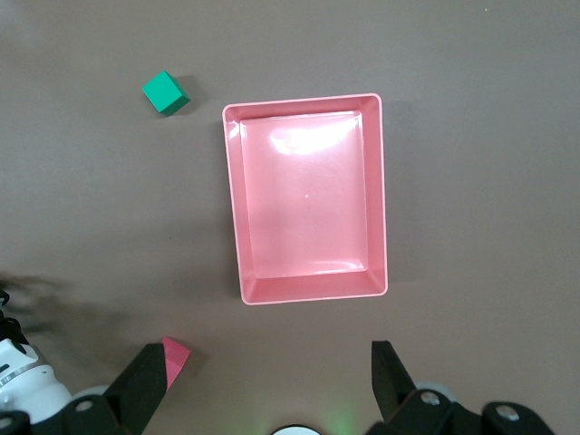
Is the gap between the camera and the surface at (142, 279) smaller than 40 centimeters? No.
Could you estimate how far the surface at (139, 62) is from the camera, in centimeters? 60.8 centimeters.
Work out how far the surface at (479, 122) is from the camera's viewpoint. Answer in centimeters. 62.0 centimeters.
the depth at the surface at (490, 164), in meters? 0.633 meters.
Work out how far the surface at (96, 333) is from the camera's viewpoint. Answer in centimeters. 69.7 centimeters.
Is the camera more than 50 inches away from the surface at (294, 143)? No.
